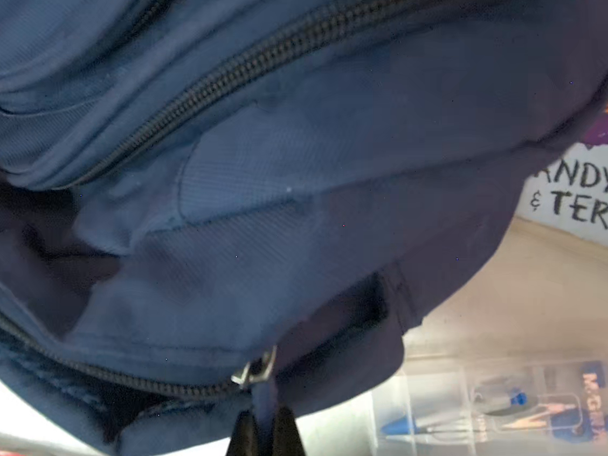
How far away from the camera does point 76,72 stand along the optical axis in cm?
10.9

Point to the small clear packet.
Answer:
[513,410]

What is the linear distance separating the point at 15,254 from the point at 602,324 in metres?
0.267

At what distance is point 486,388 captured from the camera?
0.602 feet

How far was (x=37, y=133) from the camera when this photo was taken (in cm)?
12.2

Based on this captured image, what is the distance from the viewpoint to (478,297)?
0.200 metres

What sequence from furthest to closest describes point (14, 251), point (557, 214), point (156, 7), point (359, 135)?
point (557, 214)
point (14, 251)
point (156, 7)
point (359, 135)

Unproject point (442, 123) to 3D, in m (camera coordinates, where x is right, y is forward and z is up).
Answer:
(0.027, 0.075, 0.020)

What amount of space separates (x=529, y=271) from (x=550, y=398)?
57 mm

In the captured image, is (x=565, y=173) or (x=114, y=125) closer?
(x=114, y=125)

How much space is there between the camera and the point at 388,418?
184 mm

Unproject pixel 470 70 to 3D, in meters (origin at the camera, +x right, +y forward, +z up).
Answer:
(0.033, 0.077, 0.030)

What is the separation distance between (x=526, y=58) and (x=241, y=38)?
2.41 inches

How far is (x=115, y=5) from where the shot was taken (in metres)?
0.093

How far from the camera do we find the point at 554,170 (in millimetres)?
183

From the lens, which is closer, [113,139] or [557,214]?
[113,139]

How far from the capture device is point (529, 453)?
18.4cm

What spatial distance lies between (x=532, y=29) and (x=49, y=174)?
14.3cm
